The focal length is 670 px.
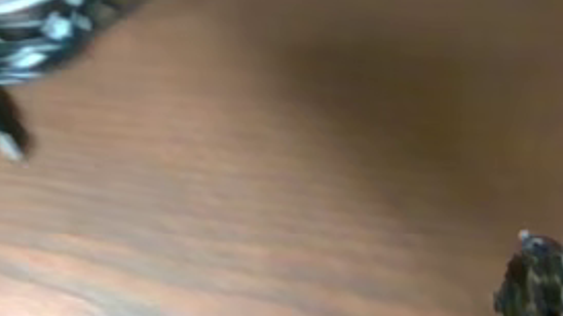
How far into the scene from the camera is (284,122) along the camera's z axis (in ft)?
0.933

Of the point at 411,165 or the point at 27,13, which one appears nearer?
the point at 27,13

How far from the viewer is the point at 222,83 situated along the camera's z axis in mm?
285

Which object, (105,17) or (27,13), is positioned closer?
(27,13)

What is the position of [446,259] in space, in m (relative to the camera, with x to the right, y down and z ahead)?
(0.062, 0.038, 0.282)

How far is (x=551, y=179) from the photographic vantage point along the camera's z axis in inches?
11.36

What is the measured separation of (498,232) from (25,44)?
0.668 feet

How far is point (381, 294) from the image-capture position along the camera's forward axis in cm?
27.8

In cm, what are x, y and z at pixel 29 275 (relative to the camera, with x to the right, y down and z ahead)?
(-10.4, 4.9, 26.9)

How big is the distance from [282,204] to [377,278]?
4.5cm

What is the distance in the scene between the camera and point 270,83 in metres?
0.286

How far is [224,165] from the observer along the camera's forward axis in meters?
0.280

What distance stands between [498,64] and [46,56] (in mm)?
189

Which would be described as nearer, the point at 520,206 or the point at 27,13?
the point at 27,13

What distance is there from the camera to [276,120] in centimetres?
28.4

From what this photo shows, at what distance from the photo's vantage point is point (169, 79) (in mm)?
284

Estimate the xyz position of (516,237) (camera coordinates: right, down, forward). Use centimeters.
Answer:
(8.9, 2.9, 28.5)

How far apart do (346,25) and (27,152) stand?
14.8cm

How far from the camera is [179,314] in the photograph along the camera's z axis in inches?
10.69

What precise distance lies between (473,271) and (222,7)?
0.146m

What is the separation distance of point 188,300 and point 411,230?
9.3 centimetres
